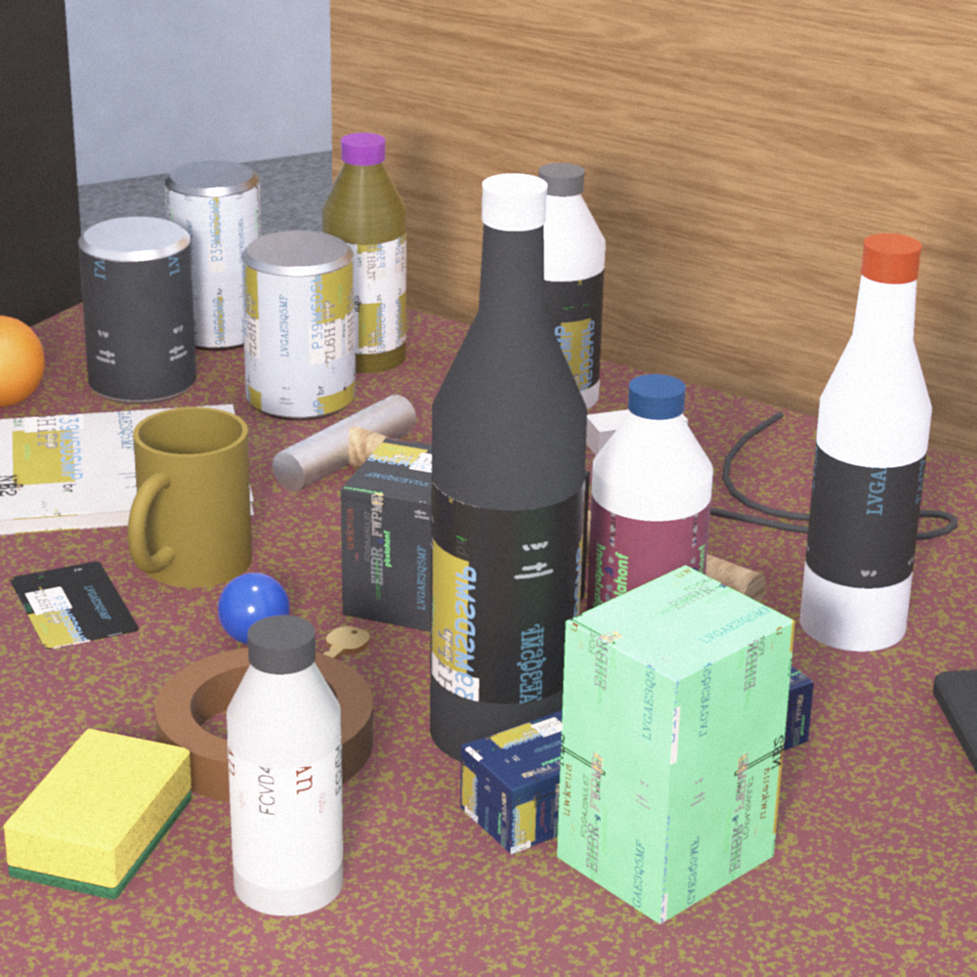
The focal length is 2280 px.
If you stretched a string from the surface at (811, 874) straight to the key seen at (347, 641), how long would it be?
1.0 feet
If you stretched a string from the card seen at (73, 605) straight to the can seen at (216, 242), how long would it be?
1.2 feet
If you stretched a string from the surface at (706, 250) straight to the bottle seen at (648, 494), how long would it be?
2.0 feet
If you stretched a string from the surface at (93, 130) straight to the surface at (755, 756), how long would it be?
12.3 feet
If you stretched a string from the surface at (592, 816) straight to the surface at (486, 242), how long would it be?
0.9 feet
quick q: the can seen at (216, 242) under 10 feet from the cam?
yes
Which is farther away in this picture, the key seen at (347, 641) or the surface at (486, 242)?
the key seen at (347, 641)
